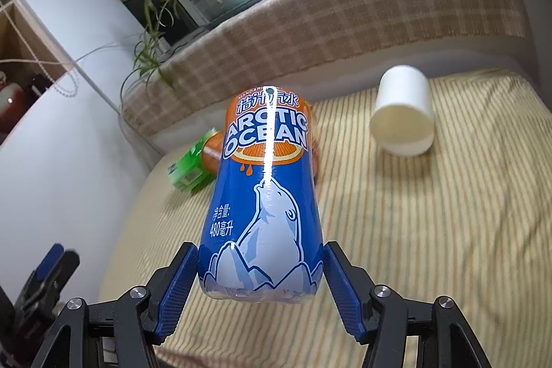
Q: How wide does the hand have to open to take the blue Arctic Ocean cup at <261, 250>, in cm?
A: About 5.1 centimetres, judging by the image.
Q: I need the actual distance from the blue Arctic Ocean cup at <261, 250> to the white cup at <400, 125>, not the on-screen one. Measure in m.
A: Around 0.195 metres.
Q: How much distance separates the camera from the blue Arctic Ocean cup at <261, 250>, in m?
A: 0.094 metres from the camera.
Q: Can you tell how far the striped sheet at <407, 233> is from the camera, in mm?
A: Estimated at 178 millimetres.
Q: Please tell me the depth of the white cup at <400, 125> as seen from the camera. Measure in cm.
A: 19.8 centimetres from the camera.
